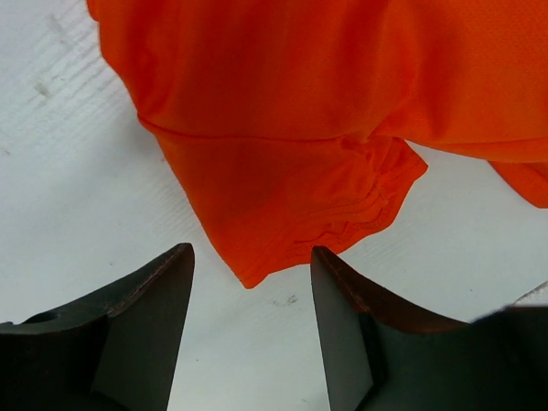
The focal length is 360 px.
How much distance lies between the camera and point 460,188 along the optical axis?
0.754 ft

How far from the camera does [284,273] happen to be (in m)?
0.236

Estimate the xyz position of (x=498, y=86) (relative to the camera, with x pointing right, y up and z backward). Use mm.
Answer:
(93, 49, -149)

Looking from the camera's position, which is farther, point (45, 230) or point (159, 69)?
point (45, 230)

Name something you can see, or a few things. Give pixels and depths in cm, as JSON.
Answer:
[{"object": "orange-red t-shirt", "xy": [296, 123], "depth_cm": 15.7}]

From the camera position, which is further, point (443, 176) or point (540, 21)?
point (443, 176)

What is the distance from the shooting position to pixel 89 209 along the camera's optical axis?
0.626 ft

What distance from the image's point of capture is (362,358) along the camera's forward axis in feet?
0.248

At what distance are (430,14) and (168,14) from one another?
0.323ft

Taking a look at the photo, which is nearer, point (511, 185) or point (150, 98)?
point (150, 98)

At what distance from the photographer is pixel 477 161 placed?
223 millimetres

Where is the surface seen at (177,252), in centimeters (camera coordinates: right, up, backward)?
(-3.6, -1.7, -13.2)

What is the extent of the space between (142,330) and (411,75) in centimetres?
14.0

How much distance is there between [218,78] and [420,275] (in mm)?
201

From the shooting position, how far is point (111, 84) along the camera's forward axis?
0.165 metres

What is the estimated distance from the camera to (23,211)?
7.28 inches

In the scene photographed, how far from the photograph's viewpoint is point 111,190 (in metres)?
0.188

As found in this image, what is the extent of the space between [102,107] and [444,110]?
0.158 m
